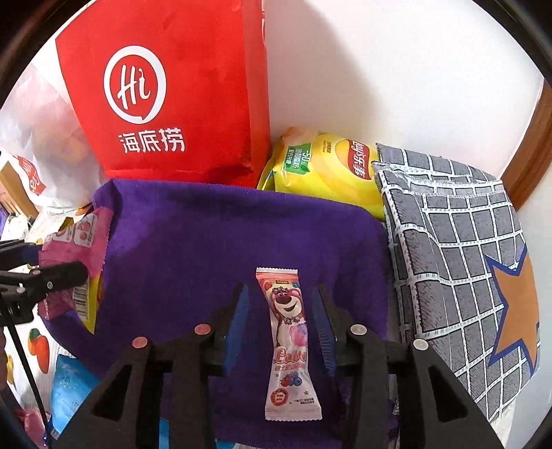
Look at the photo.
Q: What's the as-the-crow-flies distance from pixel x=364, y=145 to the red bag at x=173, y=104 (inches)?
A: 8.8
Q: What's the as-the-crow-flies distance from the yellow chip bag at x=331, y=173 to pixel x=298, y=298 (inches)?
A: 5.3
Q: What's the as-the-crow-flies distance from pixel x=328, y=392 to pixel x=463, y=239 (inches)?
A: 8.5
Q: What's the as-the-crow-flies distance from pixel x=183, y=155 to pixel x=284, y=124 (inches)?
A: 5.7
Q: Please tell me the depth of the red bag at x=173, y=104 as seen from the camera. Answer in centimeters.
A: 13.8
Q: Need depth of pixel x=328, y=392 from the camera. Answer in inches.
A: 4.6
